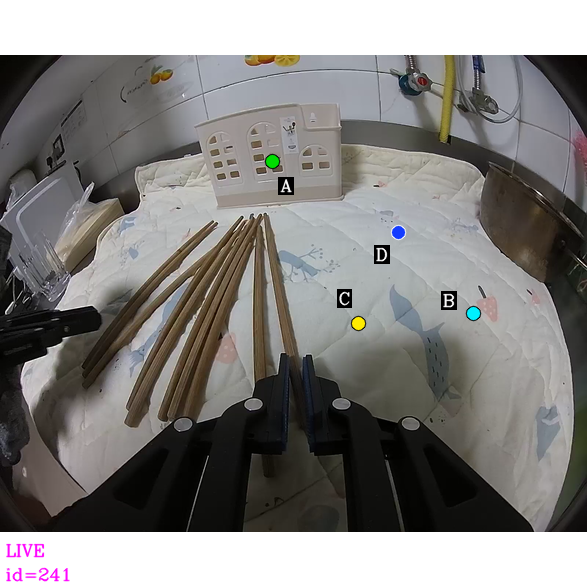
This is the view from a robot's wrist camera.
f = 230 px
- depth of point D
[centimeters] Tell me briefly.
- About 22.1 cm.
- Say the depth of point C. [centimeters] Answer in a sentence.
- It's 14.9 cm away.
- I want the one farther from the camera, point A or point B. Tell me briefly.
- Probably point A.
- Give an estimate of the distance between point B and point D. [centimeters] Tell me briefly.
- roughly 12.3 cm
